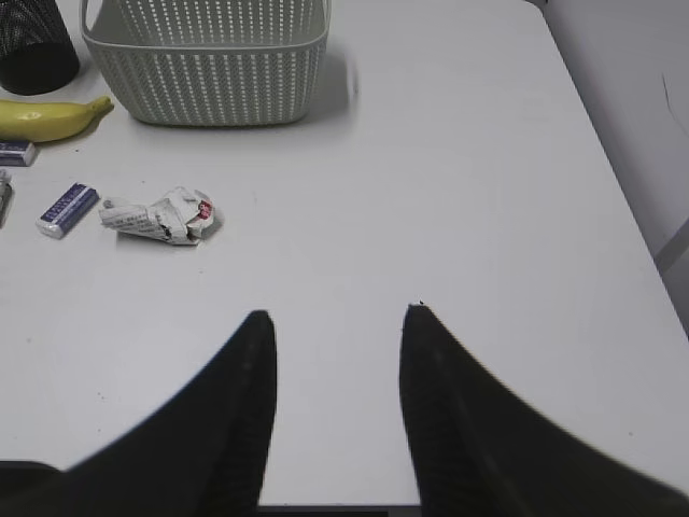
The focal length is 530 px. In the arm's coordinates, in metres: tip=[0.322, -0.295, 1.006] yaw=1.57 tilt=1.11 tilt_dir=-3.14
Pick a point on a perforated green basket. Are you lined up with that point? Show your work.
Perforated green basket: at (206, 55)
Spot straight below the gripper: below the picture
Error right in the picture ≈ -0.102 m
Error up in the picture ≈ 0.327 m
Picture right, in the arm's axes = (cos(yaw), sin(yaw)) = (cos(1.57), sin(1.57)) = (0.001, 1.000)
Picture up, in the arm's axes = (-sin(yaw), cos(yaw)) = (-1.000, 0.001)
Move = error right × picture right + error up × picture up = -0.102 × (0.001, 1.000) + 0.327 × (-1.000, 0.001) = (-0.327, -0.102) m
Goal = tip + move = (0.322, -0.295) + (-0.327, -0.102) = (-0.005, -0.397) m
Length of the move = √((-0.327)² + (-0.102)²) = 0.343 m
Lined up (within 0.02 m)? 0.343 ≥ 0.02, so no
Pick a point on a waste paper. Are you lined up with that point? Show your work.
Waste paper: at (163, 215)
Spot straight below the gripper: below the picture
Error right in the picture ≈ -0.131 m
Error up in the picture ≈ 0.214 m
Picture right, in the arm's axes = (cos(yaw), sin(yaw)) = (cos(1.57), sin(1.57)) = (0.001, 1.000)
Picture up, in the arm's axes = (-sin(yaw), cos(yaw)) = (-1.000, 0.001)
Move = error right × picture right + error up × picture up = -0.131 × (0.001, 1.000) + 0.214 × (-1.000, 0.001) = (-0.214, -0.131) m
Goal = tip + move = (0.322, -0.295) + (-0.214, -0.131) = (0.108, -0.426) m
Length of the move = √((-0.214)² + (-0.131)²) = 0.251 m
Lined up (within 0.02 m)? 0.251 ≥ 0.02, so no
